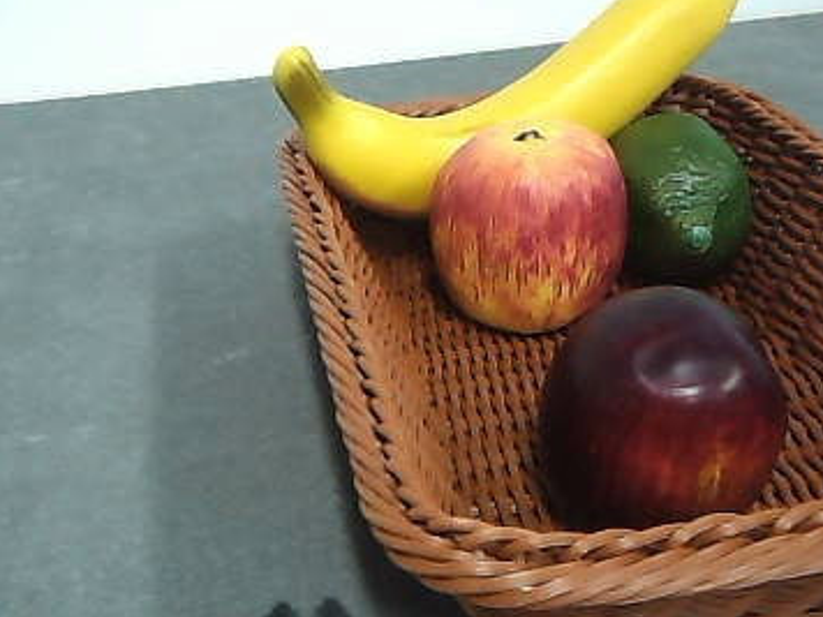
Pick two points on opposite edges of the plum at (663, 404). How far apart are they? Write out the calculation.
Physical size: about 6.1 cm
Edges: (542, 426), (779, 384)
Size in pixels = sqrt((779 - 542)^2 + (426 - 384)^2) = 241 px
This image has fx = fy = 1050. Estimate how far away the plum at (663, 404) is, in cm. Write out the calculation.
Depth = focal length * physical size / size in pixels = 1050 * 6.1 / 241 = 26.6 cm
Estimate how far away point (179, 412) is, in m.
0.373
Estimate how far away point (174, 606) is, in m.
0.292
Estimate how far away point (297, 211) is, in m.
0.367
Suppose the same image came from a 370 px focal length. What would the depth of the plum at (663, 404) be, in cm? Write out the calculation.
Depth = focal length * physical size / size in pixels = 370 * 6.1 / 241 = 9.4 cm
